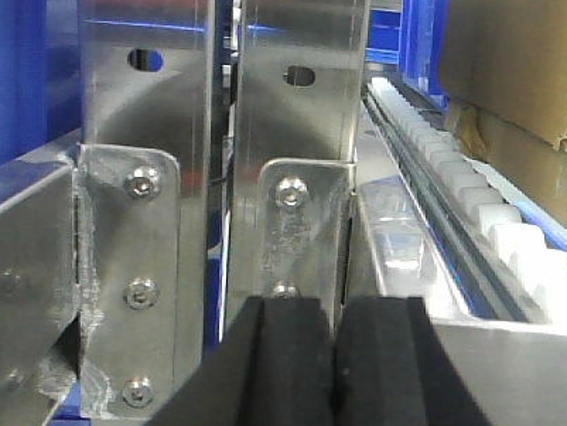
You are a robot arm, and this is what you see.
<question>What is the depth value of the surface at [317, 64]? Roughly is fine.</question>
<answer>Approximately 26 cm.</answer>
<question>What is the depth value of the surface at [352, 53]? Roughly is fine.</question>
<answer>Approximately 26 cm.</answer>
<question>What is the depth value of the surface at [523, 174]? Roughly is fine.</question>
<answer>Approximately 39 cm.</answer>
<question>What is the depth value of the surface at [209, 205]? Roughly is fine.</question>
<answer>Approximately 27 cm.</answer>
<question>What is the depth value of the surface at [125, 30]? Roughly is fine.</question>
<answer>Approximately 25 cm.</answer>
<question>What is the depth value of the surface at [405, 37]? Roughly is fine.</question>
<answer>Approximately 96 cm.</answer>
